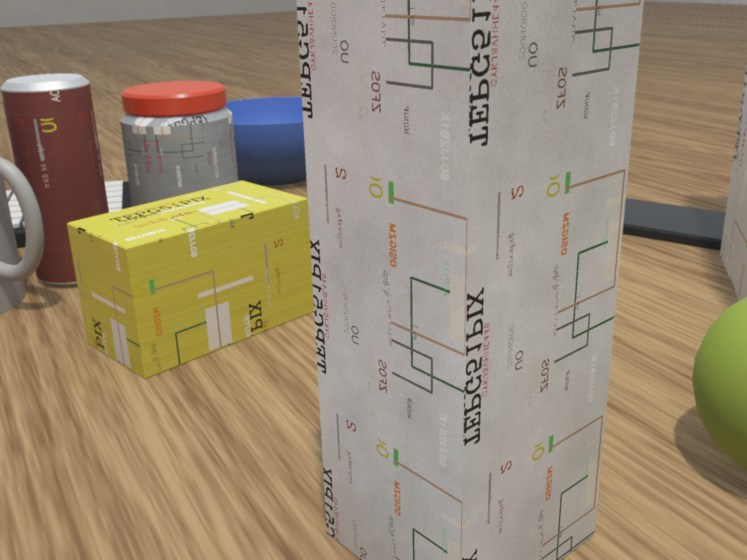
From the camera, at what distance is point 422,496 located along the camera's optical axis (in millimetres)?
248

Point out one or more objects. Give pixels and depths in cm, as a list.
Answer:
- box (192,273): 42.1 cm
- jar (176,139): 55.0 cm

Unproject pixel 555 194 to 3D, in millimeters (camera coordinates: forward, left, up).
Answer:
(224, -51, 24)

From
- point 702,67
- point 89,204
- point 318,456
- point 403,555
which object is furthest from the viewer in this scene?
point 702,67

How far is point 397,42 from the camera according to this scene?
0.205 metres

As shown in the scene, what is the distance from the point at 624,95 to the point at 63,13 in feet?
11.002

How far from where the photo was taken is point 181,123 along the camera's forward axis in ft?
1.798

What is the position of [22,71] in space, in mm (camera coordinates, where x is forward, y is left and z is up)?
(1706, 741, 440)

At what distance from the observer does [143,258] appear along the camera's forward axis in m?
0.398

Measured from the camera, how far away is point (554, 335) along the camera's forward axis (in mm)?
243

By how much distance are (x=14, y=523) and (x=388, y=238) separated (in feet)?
0.641

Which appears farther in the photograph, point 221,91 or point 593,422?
point 221,91

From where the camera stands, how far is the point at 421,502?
0.249 metres

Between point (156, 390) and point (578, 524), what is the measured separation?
22.0 cm

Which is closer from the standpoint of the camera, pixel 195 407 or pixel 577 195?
pixel 577 195

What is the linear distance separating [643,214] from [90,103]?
1.356 ft

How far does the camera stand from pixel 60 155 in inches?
19.92

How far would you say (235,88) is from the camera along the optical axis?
139.3cm
